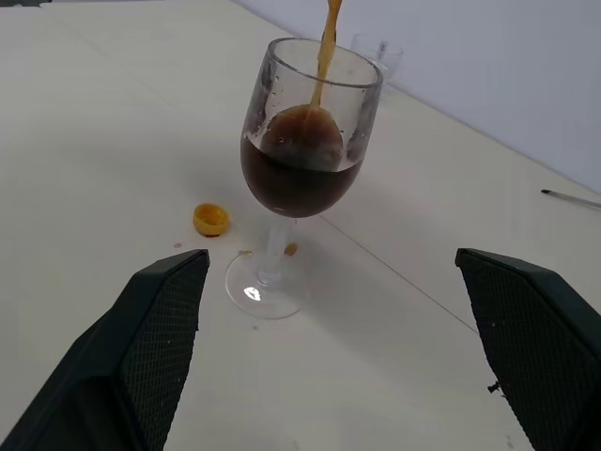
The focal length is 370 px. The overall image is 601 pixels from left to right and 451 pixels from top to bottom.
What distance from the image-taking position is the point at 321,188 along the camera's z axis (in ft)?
0.626

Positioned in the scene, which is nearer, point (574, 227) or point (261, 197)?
point (261, 197)

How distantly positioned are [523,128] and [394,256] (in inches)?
13.99

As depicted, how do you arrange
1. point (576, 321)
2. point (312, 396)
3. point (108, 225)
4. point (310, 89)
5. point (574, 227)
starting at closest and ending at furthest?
point (576, 321), point (310, 89), point (312, 396), point (108, 225), point (574, 227)

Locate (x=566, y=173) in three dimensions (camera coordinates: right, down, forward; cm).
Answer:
(38.3, -7.9, 52.4)

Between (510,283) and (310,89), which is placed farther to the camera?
(310,89)

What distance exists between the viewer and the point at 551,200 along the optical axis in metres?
0.498

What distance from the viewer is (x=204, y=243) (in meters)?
0.306

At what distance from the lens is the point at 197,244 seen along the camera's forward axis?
0.305m

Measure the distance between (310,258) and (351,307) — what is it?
0.056 metres

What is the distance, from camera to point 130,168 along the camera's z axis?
13.83 inches

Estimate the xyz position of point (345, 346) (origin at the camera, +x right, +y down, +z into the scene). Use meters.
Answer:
(0.032, 0.085, 0.265)

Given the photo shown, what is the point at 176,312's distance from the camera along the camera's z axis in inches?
3.09

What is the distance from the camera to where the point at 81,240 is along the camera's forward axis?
0.279 m

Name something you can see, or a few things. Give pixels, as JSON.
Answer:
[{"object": "short clear tumbler", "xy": [376, 51]}]

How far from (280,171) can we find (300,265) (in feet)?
0.462

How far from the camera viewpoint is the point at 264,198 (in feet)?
0.661

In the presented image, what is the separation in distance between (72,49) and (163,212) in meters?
0.355
